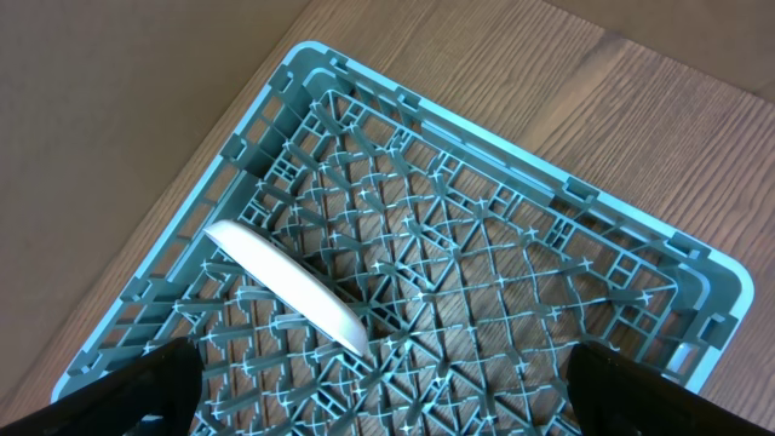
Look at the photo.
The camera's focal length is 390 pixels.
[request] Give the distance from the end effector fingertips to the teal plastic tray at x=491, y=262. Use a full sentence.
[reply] The straight-line distance between the gripper tips and the teal plastic tray is 36.4 centimeters.
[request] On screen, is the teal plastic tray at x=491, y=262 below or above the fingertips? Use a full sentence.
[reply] The teal plastic tray at x=491, y=262 appears above the fingertips in the image.
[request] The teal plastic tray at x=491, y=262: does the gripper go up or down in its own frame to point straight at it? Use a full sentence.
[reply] In the gripper's own frame, the vertical direction toward the teal plastic tray at x=491, y=262 is down.
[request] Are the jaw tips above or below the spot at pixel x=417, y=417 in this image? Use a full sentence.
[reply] In the image, the jaw tips are above the spot at pixel x=417, y=417.
